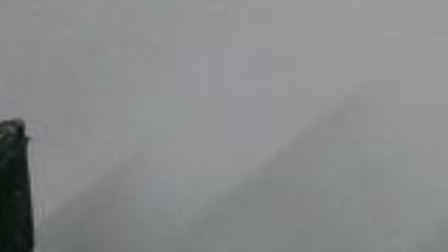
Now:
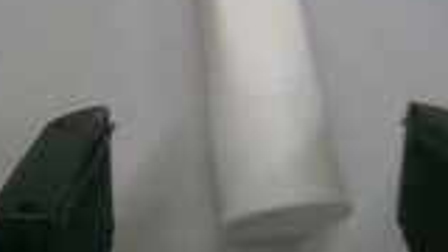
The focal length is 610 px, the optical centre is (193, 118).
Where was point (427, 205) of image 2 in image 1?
on the gripper
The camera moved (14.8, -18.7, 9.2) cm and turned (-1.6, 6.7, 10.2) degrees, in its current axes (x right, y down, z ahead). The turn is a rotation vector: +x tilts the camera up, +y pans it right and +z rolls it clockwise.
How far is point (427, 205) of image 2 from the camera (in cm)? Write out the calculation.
Match in image 1: it moves with the camera, so can't triangulate
Estimated depth ≈ 8.9 cm
